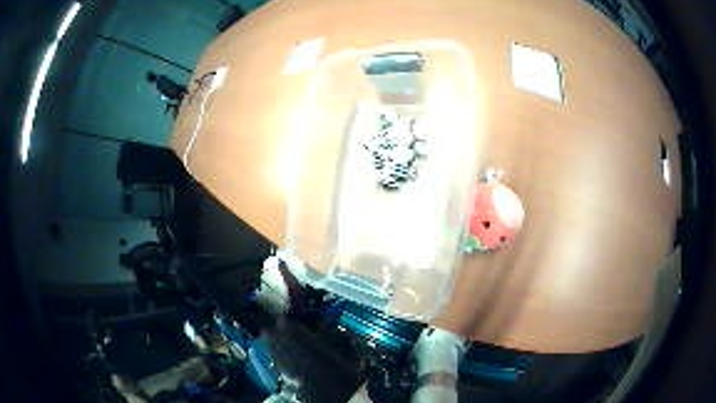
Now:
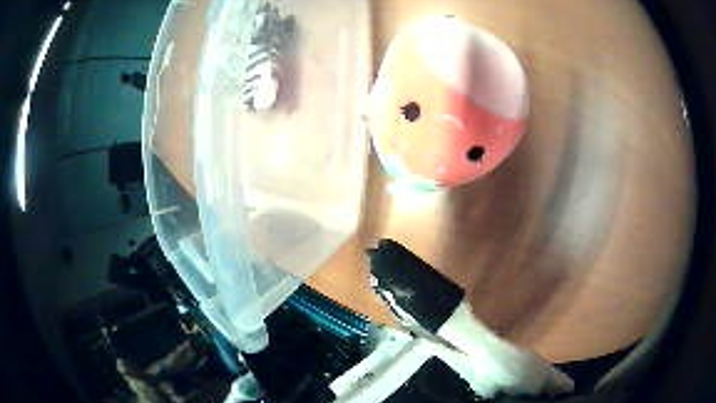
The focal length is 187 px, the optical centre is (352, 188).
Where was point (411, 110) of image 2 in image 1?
[486, 221]
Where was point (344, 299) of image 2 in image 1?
[412, 313]
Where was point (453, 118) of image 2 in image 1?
[500, 226]
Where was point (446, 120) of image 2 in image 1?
[497, 227]
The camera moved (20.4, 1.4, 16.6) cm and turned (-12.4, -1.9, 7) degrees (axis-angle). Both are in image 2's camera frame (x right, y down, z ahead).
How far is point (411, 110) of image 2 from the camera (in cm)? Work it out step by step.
In image 1: (486, 221)
Lens distortion: too large to triangulate
Depth: about 10.4 cm
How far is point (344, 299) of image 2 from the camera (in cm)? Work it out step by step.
In image 1: (412, 313)
Lens distortion: too large to triangulate
Depth: about 27.5 cm
